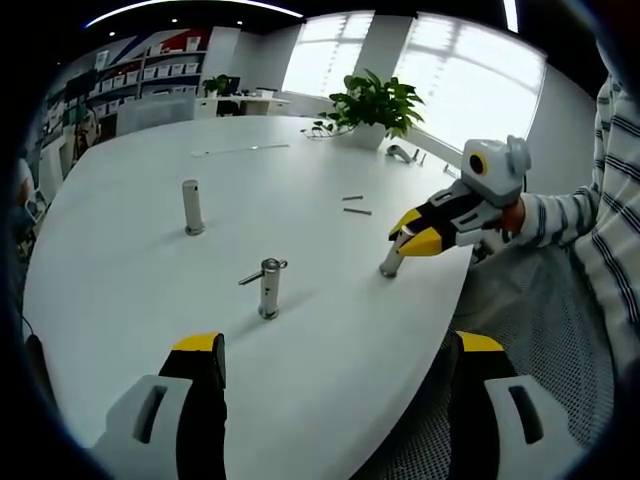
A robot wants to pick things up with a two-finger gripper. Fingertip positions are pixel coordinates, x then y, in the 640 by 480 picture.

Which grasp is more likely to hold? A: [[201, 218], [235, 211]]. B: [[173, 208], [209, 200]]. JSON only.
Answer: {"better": "B", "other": "misses"}

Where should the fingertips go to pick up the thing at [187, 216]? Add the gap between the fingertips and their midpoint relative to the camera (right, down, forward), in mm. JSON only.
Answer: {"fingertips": [[176, 209], [208, 203]], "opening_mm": 42, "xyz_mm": [-167, -45, 208]}

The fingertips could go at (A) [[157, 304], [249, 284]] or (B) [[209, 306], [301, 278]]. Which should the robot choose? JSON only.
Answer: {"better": "B", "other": "finger_hits_object"}

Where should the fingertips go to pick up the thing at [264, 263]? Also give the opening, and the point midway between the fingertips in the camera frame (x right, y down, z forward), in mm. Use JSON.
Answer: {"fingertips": [[258, 270], [280, 314]], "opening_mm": 46, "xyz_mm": [-51, 37, 158]}

